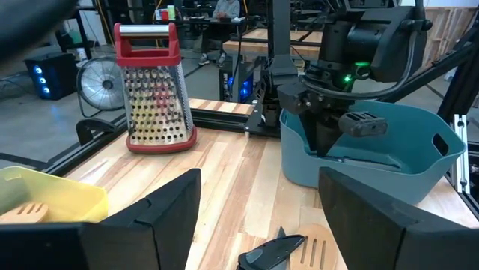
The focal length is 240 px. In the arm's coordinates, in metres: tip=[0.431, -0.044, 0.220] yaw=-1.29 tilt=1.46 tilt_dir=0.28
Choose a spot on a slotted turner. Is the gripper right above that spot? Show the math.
Slotted turner: pixel (315, 256)
Going straight down, the gripper lands: below the image
Gap right in the image ≈ 0.097 m
Gap up in the image ≈ 0.134 m
Image right, in the arm's axes = (cos(yaw), sin(yaw)) = (cos(-1.29), sin(-1.29)) = (0.277, -0.961)
Image up, in the arm's axes = (-sin(yaw), cos(yaw)) = (0.961, 0.277)
Move = gap right × image right + gap up × image up = 0.097 × (0.277, -0.961) + 0.134 × (0.961, 0.277) = (0.156, -0.056) m
Target = tip + move = (0.431, -0.044) + (0.156, -0.056) = (0.587, -0.100) m
Distance to move = √(0.156² + (-0.056)²) = 0.166 m
Lined up (within 0.02 m)? 0.166 ≥ 0.02, so no
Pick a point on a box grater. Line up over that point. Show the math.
Box grater: pixel (162, 130)
Going straight down, the gripper lands: below the image
Gap right in the image ≈ -0.176 m
Gap up in the image ≈ 0.376 m
Image right, in the arm's axes = (cos(yaw), sin(yaw)) = (cos(-1.29), sin(-1.29)) = (0.277, -0.961)
Image up, in the arm's axes = (-sin(yaw), cos(yaw)) = (0.961, 0.277)
Move = gap right × image right + gap up × image up = -0.176 × (0.277, -0.961) + 0.376 × (0.961, 0.277) = (0.313, 0.273) m
Target = tip + move = (0.431, -0.044) + (0.313, 0.273) = (0.744, 0.229) m
Distance to move = √(0.313² + 0.273²) = 0.415 m
Already lined up (within 0.02 m)? 0.415 ≥ 0.02, so no
